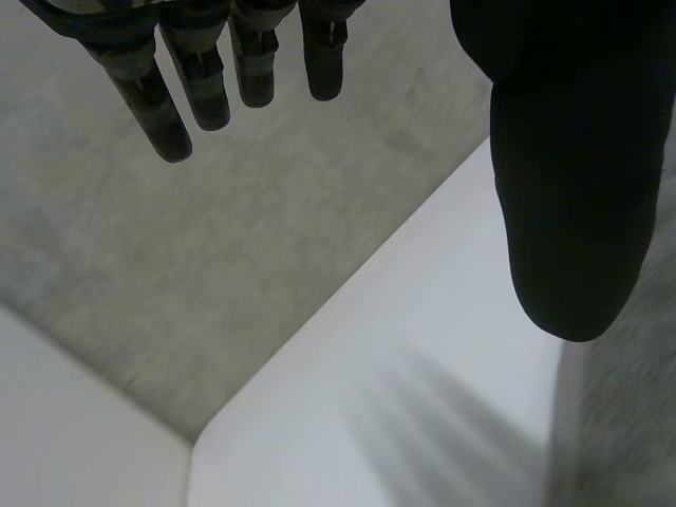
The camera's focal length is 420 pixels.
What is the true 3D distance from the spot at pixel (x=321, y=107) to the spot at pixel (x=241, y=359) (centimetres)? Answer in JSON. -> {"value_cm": 42.9}
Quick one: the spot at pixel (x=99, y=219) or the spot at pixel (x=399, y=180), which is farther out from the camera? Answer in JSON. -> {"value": "spot at pixel (x=399, y=180)"}
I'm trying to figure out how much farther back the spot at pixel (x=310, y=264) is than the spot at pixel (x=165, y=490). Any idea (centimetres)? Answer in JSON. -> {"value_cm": 16.6}
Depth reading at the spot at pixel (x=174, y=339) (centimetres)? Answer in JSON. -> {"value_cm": 64.7}
